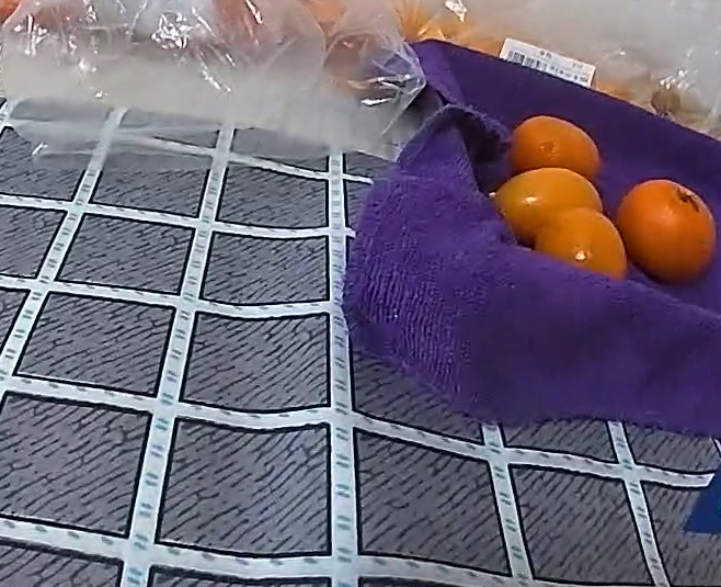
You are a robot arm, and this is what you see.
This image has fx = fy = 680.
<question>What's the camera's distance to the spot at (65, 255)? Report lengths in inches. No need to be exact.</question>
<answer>It's 7 in away.</answer>
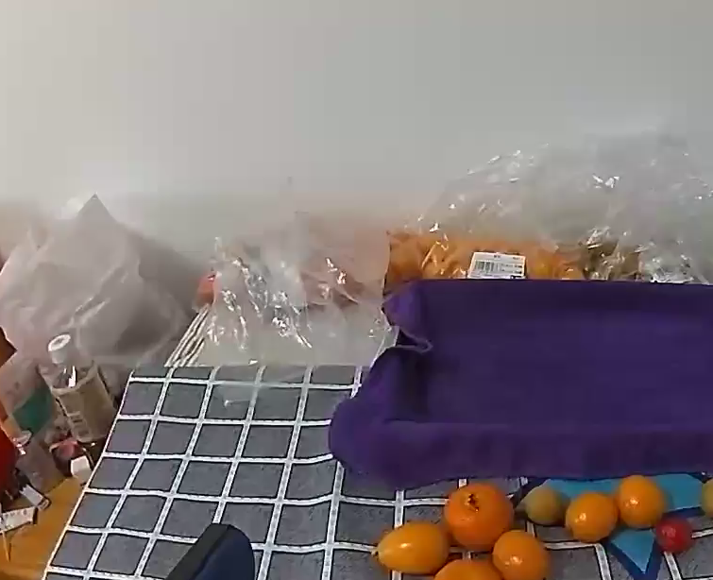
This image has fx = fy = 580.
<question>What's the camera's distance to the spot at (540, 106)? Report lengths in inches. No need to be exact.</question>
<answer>It's 24 in away.</answer>
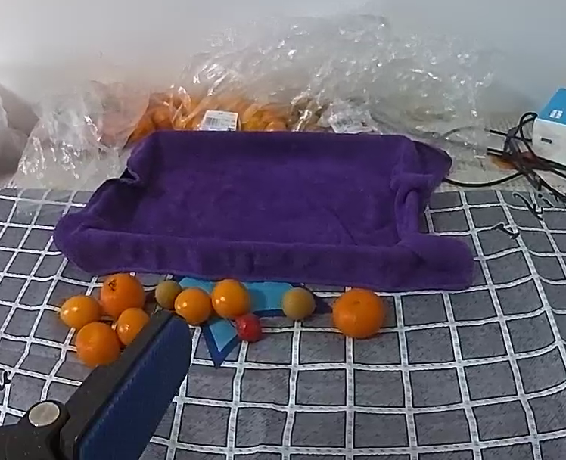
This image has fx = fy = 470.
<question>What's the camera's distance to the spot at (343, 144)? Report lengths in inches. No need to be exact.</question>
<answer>It's 22 in away.</answer>
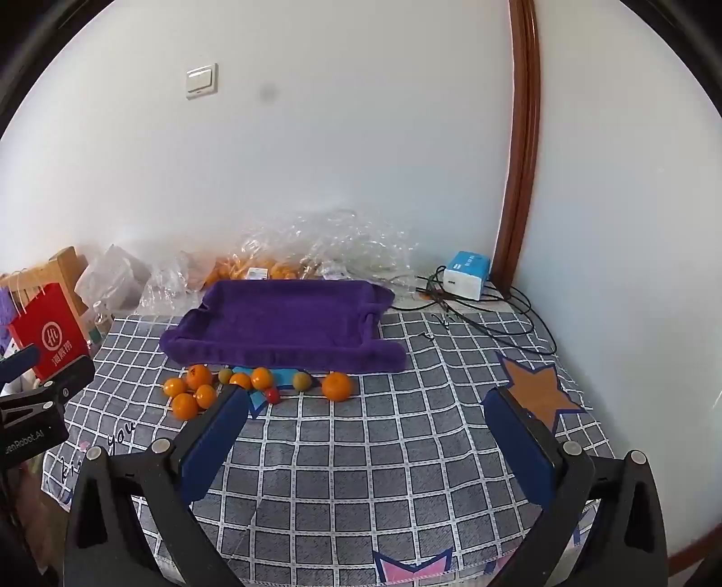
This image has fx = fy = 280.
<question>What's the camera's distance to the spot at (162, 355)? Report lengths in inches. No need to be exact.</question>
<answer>It's 16 in away.</answer>
